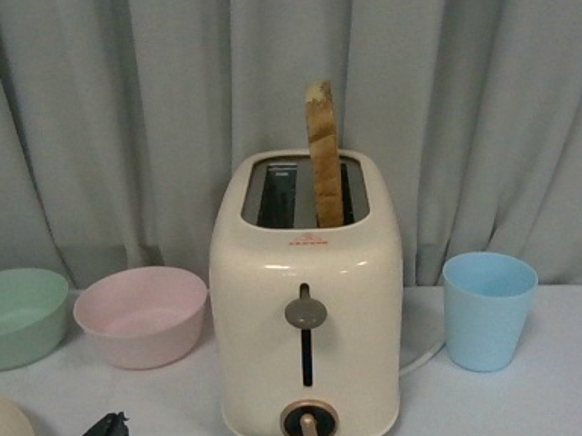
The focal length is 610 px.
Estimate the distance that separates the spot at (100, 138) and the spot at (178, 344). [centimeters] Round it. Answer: 19 centimetres.
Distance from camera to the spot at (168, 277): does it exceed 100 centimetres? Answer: Nope.
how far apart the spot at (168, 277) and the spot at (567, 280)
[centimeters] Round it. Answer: 41 centimetres.
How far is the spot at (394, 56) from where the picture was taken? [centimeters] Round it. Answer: 49 centimetres.
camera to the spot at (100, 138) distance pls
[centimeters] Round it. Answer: 53 centimetres.
